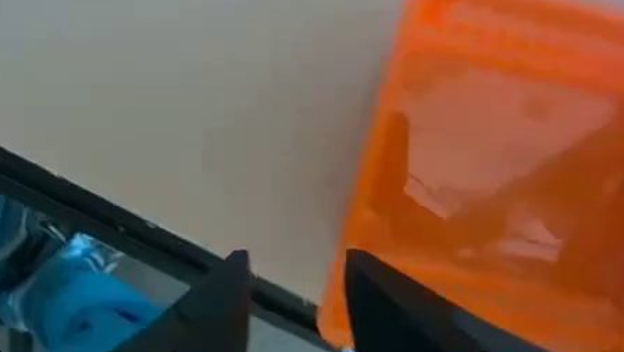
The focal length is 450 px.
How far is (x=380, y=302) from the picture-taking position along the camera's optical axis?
0.09 m

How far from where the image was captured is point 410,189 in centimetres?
20.2

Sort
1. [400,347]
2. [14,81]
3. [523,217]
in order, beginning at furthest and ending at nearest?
[523,217], [14,81], [400,347]

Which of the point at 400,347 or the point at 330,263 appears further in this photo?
the point at 330,263

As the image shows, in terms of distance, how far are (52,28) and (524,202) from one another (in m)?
0.21

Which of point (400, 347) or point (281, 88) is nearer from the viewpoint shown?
point (400, 347)

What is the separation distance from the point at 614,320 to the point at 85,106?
0.862 feet

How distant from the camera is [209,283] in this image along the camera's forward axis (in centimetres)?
8.2

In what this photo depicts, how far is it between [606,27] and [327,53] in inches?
4.17

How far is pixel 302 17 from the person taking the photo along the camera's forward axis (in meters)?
0.18

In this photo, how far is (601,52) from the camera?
0.634 ft

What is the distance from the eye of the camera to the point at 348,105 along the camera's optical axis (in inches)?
7.49

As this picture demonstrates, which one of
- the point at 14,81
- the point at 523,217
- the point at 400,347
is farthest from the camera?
the point at 523,217

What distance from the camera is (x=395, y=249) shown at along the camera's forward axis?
0.21 meters

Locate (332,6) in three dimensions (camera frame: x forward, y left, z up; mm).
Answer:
(180, -8, 65)

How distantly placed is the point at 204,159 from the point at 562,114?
15.0 cm

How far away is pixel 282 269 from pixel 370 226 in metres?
0.04

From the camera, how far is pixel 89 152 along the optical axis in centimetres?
18.6

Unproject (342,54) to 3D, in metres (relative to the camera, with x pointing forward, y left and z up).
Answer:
(0.185, -0.012, 0.048)

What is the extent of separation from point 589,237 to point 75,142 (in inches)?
9.11

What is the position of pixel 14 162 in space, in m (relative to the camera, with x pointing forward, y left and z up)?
(0.183, 0.129, 0.006)

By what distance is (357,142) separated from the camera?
0.19 meters

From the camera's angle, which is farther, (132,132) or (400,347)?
(132,132)
